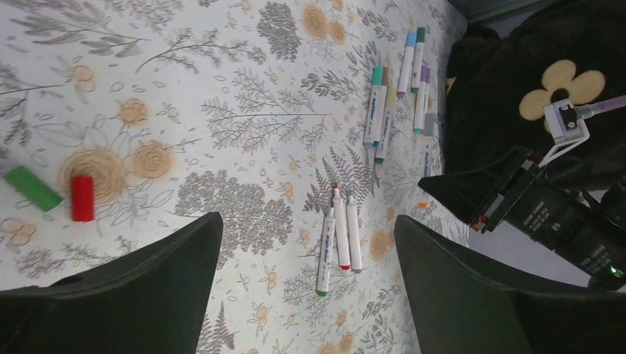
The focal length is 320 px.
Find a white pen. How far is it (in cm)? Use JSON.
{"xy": [351, 208], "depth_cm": 41.2}
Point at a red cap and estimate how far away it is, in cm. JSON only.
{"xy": [81, 182], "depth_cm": 20.9}
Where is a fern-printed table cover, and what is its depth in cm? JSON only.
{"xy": [187, 99], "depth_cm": 26.8}
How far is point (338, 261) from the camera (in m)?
0.405
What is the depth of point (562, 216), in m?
0.307
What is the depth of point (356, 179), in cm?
43.4
